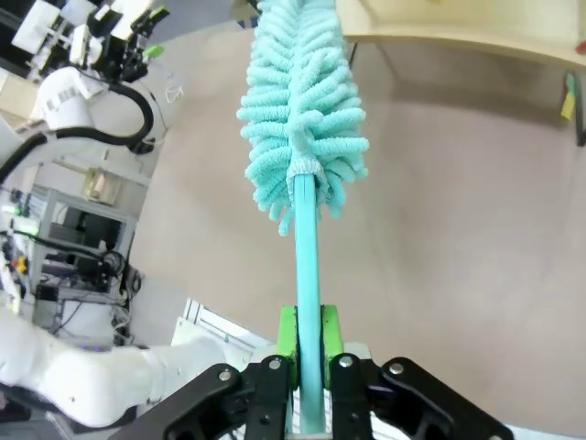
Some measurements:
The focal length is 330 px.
Query: Of the shelf near (459,24) and the duster near (302,119), which lies nearer to the camera?
Result: the duster
Query: Of the spot at pixel (411,36) and the spot at pixel (85,18), which lies nearer to the camera?
Result: the spot at pixel (411,36)
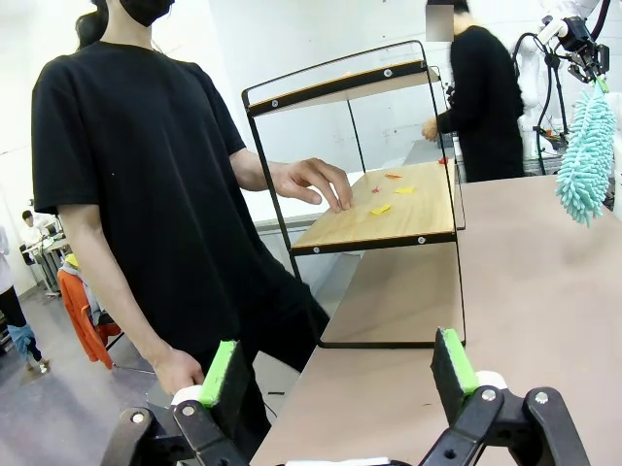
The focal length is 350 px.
Query: Of the spot at pixel (489,255) and the spot at pixel (109,208), which lies nearer to the camera?
Result: the spot at pixel (109,208)
Query: Of the spot at pixel (263,30) and the shelf near (389,218), which lies nearer to the camera?
Result: the shelf near (389,218)
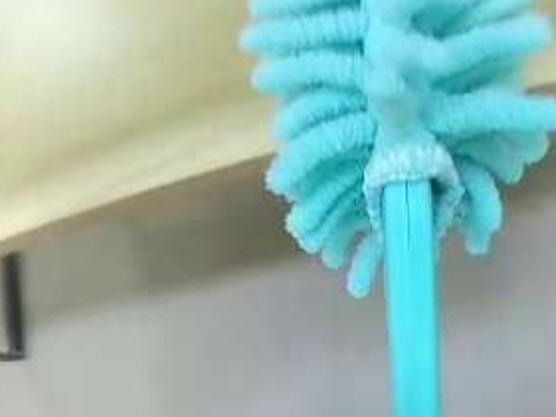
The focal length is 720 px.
Query: Of the teal fluffy microfibre duster near (394,44) and the spot at pixel (224,250), which lies nearer to the camera?
Result: the teal fluffy microfibre duster near (394,44)
Query: Of the spot at pixel (2,87) and the spot at pixel (416,248), which lies nearer to the camera?
Result: the spot at pixel (416,248)
